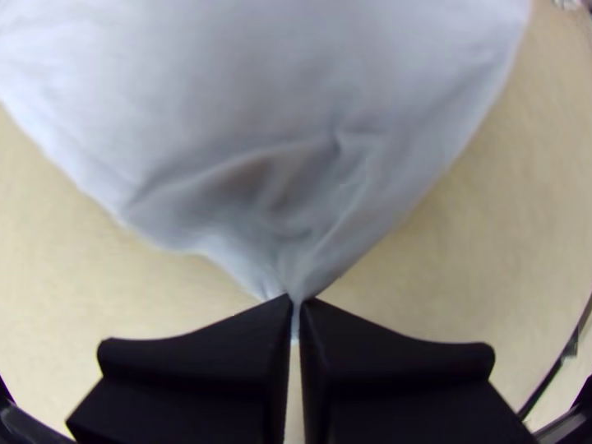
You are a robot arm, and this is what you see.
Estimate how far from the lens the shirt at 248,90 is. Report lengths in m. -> 0.122
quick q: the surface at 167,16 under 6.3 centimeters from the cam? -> No
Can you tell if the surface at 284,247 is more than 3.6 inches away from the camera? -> Yes
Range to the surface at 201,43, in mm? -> 120
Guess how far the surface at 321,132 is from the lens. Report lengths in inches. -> 4.9
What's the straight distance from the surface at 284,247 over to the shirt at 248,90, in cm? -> 7.4
